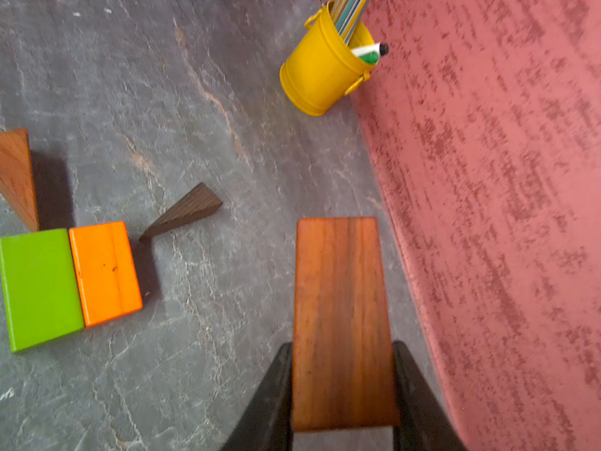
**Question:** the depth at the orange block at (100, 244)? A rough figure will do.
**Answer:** 19cm

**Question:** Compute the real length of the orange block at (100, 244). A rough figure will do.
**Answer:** 6cm

